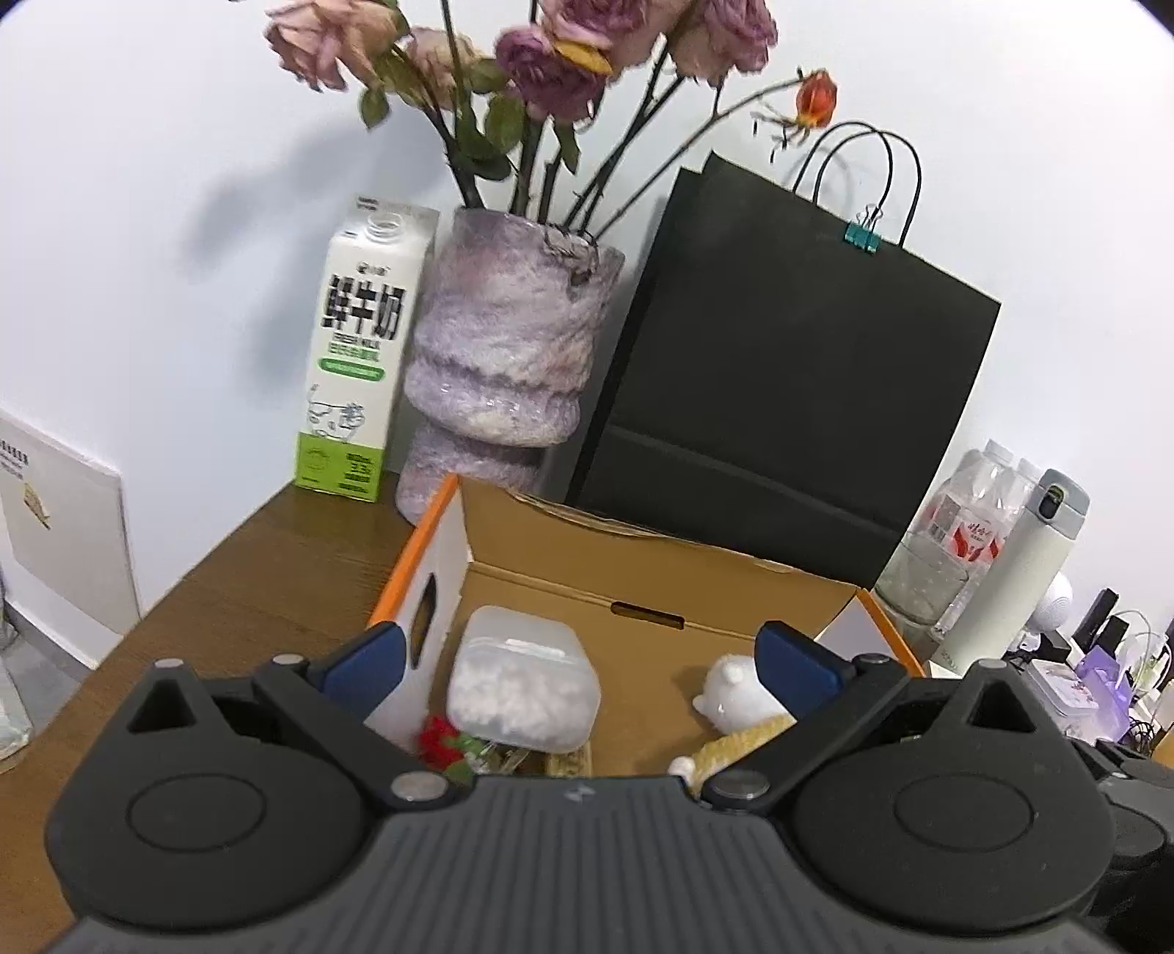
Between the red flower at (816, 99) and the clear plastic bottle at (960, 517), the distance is 43 cm.
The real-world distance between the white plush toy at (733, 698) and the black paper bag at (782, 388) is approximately 21 cm.
